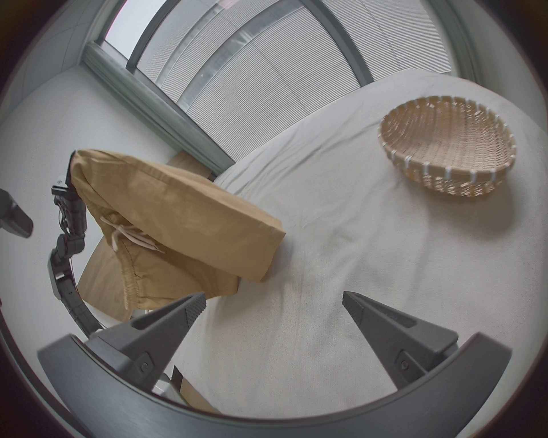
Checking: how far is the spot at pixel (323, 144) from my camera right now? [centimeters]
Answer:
It's roughly 49.0 cm from the lens.
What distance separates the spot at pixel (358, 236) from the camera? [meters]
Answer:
Approximately 0.228 m.
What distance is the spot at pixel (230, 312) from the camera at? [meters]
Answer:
Looks like 0.314 m.
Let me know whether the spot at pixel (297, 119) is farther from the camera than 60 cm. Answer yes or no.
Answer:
yes
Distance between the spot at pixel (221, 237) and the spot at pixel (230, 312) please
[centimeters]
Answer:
roughly 20.7 cm
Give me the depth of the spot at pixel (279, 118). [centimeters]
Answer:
About 109.5 cm from the camera.
